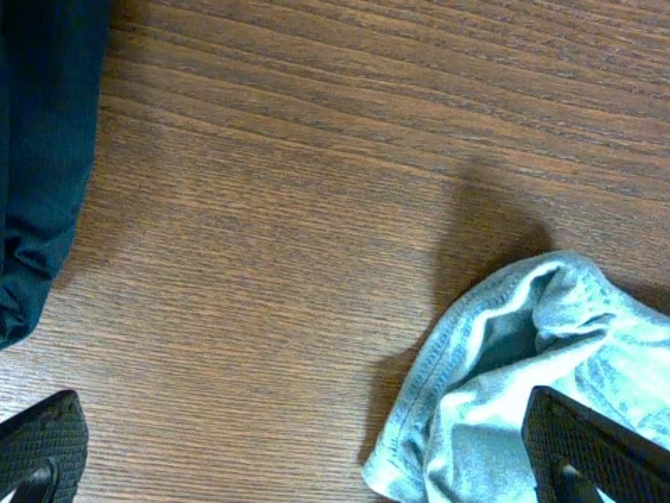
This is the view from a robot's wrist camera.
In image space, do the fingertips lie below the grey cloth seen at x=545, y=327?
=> Yes.
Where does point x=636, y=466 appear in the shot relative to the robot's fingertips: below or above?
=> Below.
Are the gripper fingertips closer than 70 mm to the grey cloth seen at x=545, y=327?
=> No.
